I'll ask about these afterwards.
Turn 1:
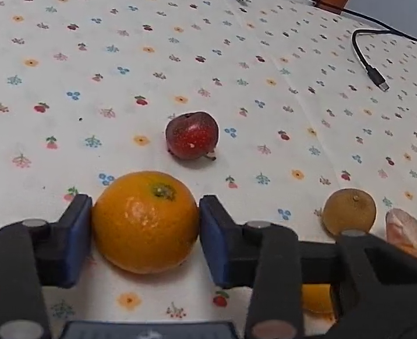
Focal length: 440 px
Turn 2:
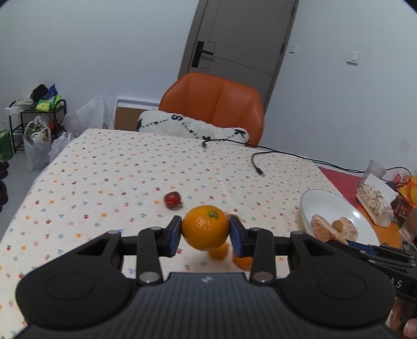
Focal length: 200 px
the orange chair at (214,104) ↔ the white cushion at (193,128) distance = 0.19 metres
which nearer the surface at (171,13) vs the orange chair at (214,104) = the orange chair at (214,104)
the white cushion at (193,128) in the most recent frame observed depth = 0.80 metres
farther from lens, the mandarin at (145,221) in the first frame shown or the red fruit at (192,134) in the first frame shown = the red fruit
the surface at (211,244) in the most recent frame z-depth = 0.14 metres
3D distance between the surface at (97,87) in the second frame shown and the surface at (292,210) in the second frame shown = 1.72 metres
